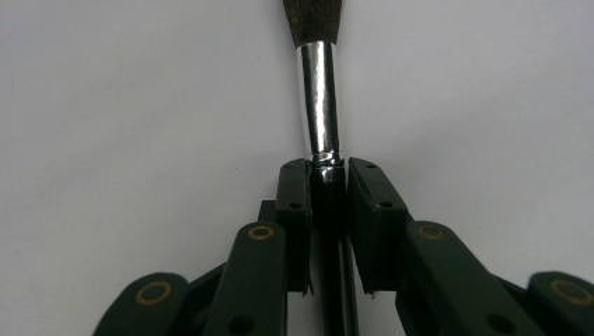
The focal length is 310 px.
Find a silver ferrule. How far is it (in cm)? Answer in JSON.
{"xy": [315, 52], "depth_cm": 8.8}
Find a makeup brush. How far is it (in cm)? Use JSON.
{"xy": [313, 16], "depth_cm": 8.9}
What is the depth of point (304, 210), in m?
0.071
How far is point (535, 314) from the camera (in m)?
0.054
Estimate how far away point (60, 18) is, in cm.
11.1
